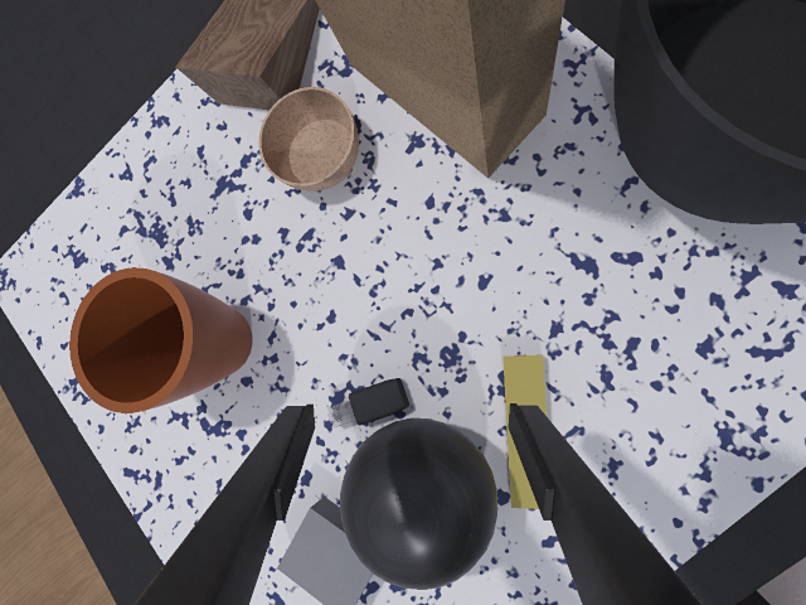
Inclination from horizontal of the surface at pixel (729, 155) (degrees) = 88
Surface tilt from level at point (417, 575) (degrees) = 36
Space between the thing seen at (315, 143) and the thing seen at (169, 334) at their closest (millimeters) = 74
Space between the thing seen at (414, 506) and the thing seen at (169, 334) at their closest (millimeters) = 83
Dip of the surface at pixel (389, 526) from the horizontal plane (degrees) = 9
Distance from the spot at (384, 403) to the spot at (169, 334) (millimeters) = 136
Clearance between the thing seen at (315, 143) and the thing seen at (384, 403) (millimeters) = 115
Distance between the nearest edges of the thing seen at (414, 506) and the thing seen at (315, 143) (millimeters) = 135
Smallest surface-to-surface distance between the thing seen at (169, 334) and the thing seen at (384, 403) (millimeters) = 58
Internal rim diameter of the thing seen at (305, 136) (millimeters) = 55
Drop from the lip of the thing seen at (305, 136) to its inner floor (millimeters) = 23
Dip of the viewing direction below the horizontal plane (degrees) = 76
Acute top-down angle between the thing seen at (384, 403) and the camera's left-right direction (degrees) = 19
